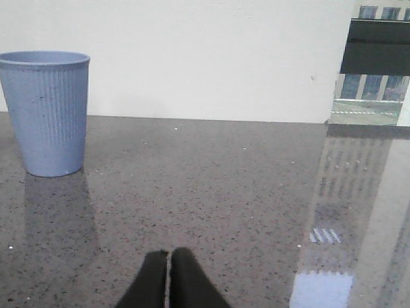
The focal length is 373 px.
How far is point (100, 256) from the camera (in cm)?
25.4
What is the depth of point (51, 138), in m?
0.34
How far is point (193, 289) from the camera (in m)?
0.08
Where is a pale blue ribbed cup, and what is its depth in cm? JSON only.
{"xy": [43, 111], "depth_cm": 32.6}
